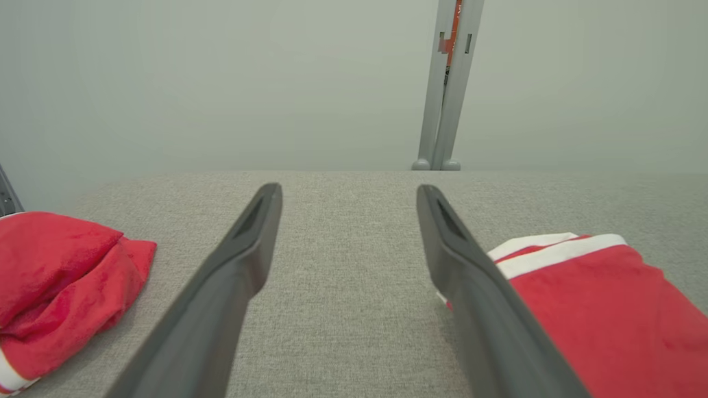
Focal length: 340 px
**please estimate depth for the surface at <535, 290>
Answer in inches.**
7.8 in.

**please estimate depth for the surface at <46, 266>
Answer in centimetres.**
20.1 cm.

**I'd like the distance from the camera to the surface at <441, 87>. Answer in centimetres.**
65.4 cm.

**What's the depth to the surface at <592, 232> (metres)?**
0.324 m.

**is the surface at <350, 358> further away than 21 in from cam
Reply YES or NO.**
NO.

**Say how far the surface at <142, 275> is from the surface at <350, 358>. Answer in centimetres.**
17.1 cm.

